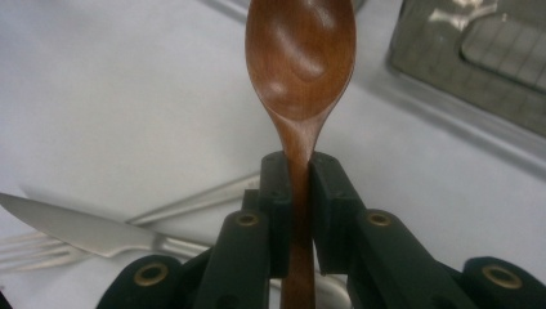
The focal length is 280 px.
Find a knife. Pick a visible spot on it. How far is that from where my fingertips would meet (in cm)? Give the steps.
Where the fingertips would meet: at (294, 171), depth ~ 11.2 cm
Knife: at (103, 236), depth ~ 16.7 cm
Forward = object depth - fingertip depth = 16.7 - 11.2 = 5.5 cm
Right of the fingertips ~ -11.0 cm
Down from the fingertips ~ 4.3 cm
Straight-line distance = sqrt(forward**2 + right**2 + down**2) = sqrt(5.5**2 + (-11.0)**2 + 4.3**2) = 13.0 cm
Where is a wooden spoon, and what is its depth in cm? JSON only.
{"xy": [300, 30], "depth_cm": 8.3}
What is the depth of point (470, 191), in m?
0.151
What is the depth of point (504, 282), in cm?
5.1
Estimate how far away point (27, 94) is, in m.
0.223
